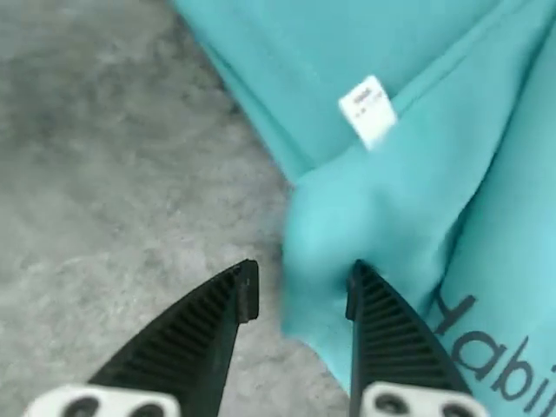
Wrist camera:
Compared with pixel (439, 83), is pixel (279, 390) farther from the camera? -> yep
Find the distance between pixel (82, 254) and the camera. Report lengths in centimetres. Number only. -> 14.2
Can you tell how far pixel (20, 84) is from the camera, in centimetres? Number only. -> 12.5
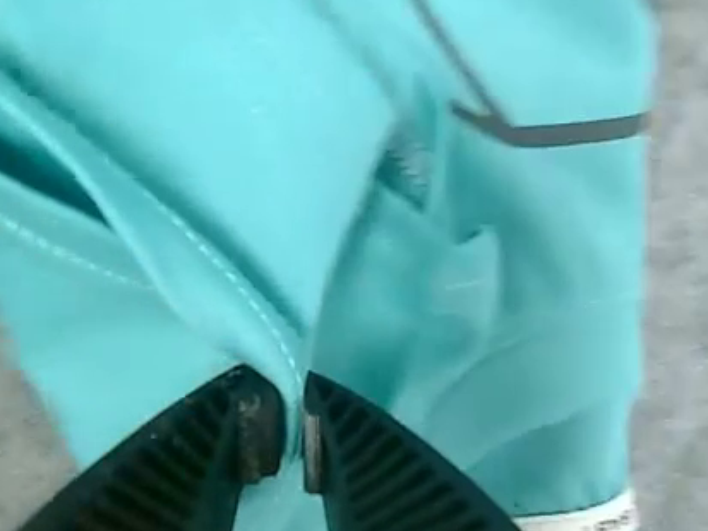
Find the distance between pixel (256, 242) and the camera. Report lengths in centimetres. Number only. -> 12.9
Can you tell how far pixel (491, 213) is from the camera, in centimetres? Number only. -> 14.5
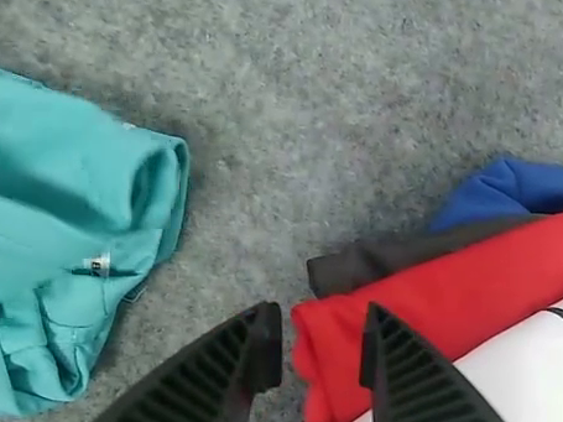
Find the distance between pixel (491, 147) and the camera. Report lengths in centimetres. Number only. -> 24.0
Can you tell how far pixel (369, 88) is from the camera, in centimetres? Number only. -> 23.3
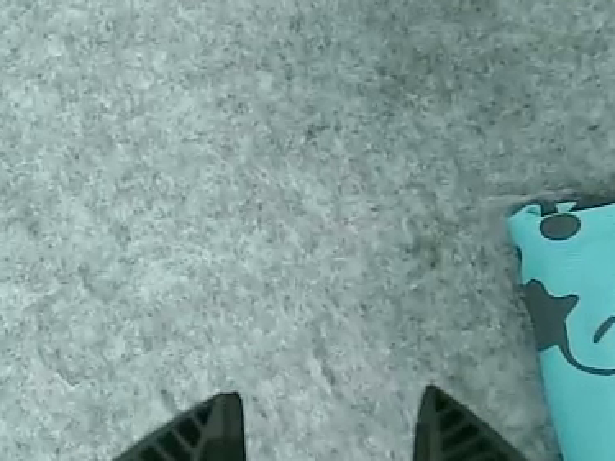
Find the distance between pixel (63, 332) and the camera. Report lengths in centimetres. Number only. -> 24.2
Can you tell how far pixel (236, 89) is from the camera, in centimetres? Number only. -> 23.0
